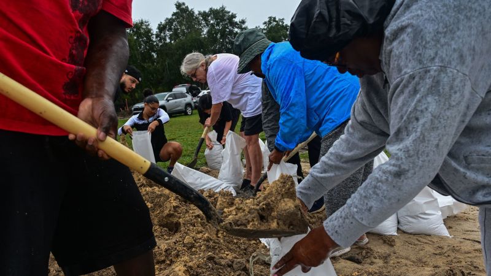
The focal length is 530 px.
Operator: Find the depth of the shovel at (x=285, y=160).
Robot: 10.9ft.
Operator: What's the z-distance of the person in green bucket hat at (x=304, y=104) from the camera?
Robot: 9.6ft.
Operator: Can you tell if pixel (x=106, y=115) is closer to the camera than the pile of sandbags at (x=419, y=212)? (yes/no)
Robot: Yes.
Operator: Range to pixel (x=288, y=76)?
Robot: 9.7ft.
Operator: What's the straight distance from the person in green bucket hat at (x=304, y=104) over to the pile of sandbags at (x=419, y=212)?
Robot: 3.1ft.
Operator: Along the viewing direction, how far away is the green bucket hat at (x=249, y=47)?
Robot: 10.6ft.
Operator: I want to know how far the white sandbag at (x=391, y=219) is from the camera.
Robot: 10.2ft.
